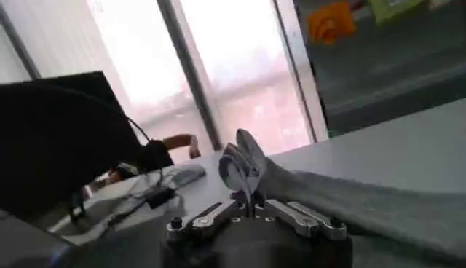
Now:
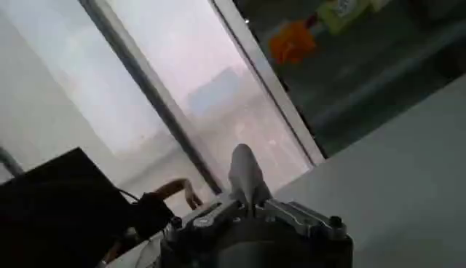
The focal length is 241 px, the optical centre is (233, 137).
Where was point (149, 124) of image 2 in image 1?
[171, 75]
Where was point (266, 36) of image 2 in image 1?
[307, 12]
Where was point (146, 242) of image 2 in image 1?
[143, 176]
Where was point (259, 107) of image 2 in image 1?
[282, 84]
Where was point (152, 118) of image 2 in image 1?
[176, 70]
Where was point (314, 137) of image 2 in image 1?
[326, 122]
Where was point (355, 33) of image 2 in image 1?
[403, 30]
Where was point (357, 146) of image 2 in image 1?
[364, 131]
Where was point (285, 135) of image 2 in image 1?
[299, 119]
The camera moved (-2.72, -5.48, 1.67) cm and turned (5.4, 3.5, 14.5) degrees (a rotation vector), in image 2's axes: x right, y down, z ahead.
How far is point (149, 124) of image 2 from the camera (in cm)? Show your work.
Same point in image 1: (171, 75)
Lens distortion: small
Corrected for the turn = (171, 75) rotated by (-5.4, -3.5, -14.5) degrees = (145, 117)
Disparity in y = 117 − 124 = -7 px, too small to triangulate
Estimated depth ≈ 177.6 cm
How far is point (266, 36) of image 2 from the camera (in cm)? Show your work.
Same point in image 1: (307, 12)
Lens distortion: small
Corrected for the turn = (307, 12) rotated by (-5.4, -3.5, -14.5) degrees = (260, 29)
Disparity in y = 29 − 36 = -7 px, too small to triangulate
Estimated depth ≈ 144.0 cm
